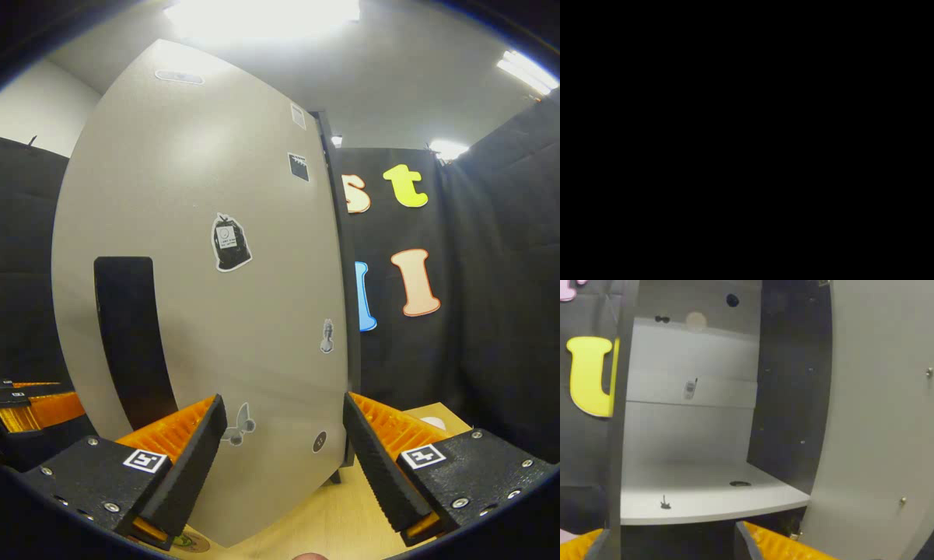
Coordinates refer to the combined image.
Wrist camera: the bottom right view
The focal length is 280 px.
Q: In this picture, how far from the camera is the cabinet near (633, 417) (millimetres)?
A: 599 mm.
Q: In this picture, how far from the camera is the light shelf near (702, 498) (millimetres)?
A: 486 mm.
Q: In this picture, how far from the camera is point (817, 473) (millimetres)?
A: 518 mm.
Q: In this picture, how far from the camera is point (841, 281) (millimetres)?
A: 457 mm.
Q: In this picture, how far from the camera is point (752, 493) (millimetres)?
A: 543 mm.
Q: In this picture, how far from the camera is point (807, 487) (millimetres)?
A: 540 mm.
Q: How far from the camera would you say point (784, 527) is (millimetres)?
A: 573 mm.
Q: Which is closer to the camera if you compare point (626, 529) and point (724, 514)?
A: Point (724, 514).
